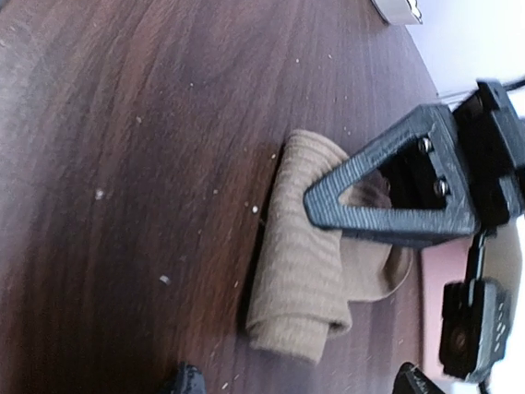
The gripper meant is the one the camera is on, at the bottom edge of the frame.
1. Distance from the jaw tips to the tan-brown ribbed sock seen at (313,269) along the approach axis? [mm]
~36 mm
